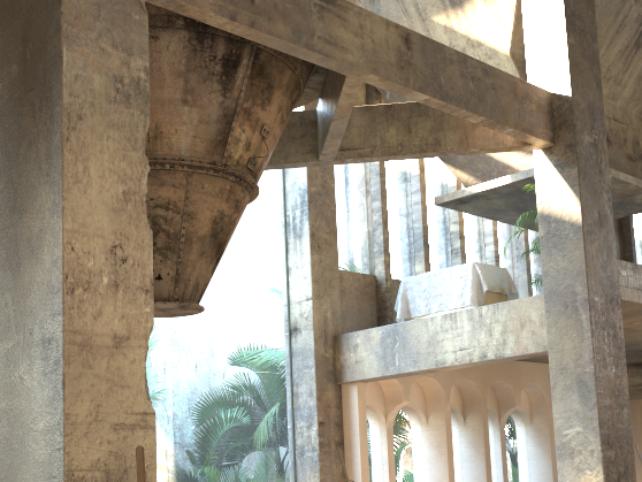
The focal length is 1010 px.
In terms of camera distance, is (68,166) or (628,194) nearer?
(68,166)

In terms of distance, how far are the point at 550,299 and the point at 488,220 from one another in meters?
6.47

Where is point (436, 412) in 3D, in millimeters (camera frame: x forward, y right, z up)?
(15851, 1835, -2725)

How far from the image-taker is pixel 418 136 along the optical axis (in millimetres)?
12186

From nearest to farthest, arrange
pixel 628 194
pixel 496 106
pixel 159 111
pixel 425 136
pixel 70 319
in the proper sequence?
1. pixel 70 319
2. pixel 159 111
3. pixel 496 106
4. pixel 425 136
5. pixel 628 194

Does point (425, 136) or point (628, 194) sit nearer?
point (425, 136)

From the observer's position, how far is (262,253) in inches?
2443

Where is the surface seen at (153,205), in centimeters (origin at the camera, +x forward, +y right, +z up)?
(972, -156, 32)

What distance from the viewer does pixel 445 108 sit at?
35.2ft

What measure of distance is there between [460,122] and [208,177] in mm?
3651

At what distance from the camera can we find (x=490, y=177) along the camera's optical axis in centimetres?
1583

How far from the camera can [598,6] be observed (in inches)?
598

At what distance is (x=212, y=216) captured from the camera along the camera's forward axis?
9998mm

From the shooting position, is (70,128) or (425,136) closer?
(70,128)

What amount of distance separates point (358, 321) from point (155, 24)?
7078mm

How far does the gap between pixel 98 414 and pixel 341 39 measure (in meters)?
4.83

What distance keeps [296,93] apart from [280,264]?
168ft

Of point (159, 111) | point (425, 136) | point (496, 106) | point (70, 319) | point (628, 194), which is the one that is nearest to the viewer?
point (70, 319)

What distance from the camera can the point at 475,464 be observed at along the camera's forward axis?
16319 mm

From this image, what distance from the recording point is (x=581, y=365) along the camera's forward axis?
1123 cm

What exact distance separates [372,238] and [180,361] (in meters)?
40.7

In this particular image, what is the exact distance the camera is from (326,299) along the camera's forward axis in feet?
48.8

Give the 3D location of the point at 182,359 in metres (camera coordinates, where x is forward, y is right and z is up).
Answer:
(56.17, -7.60, -6.56)
